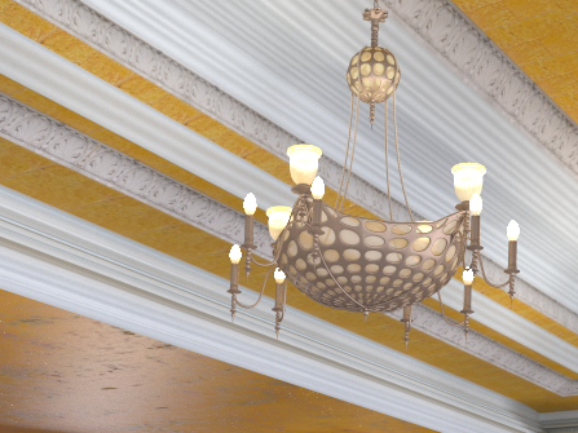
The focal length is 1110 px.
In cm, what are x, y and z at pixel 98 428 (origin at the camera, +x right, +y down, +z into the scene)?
(-153, 170, 883)

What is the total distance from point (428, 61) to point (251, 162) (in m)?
1.09

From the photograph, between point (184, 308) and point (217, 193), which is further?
point (184, 308)

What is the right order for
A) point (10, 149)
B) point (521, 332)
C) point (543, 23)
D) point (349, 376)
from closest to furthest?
point (10, 149) → point (543, 23) → point (349, 376) → point (521, 332)

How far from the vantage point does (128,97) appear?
525cm

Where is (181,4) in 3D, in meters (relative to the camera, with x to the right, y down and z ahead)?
(-0.47, -0.91, 5.17)

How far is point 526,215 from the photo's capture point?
24.2 feet

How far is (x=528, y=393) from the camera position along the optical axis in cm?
947

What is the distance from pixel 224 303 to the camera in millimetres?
6734

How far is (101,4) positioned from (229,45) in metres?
0.71

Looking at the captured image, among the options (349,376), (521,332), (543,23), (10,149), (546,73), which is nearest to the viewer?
(10,149)

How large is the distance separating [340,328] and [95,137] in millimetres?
3022

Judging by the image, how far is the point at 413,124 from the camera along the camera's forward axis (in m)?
6.21

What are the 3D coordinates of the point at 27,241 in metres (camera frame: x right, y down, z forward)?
(-1.25, 0.13, 5.45)

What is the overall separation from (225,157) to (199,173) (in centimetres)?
22

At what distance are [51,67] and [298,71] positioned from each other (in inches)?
51.8

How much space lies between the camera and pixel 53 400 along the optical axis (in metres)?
7.77

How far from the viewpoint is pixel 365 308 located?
12.9 ft

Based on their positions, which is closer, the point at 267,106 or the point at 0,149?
the point at 0,149

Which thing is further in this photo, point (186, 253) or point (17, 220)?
point (186, 253)

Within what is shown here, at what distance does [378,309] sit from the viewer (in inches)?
157

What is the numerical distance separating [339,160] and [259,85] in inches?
32.1

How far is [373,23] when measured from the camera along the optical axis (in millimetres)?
4324
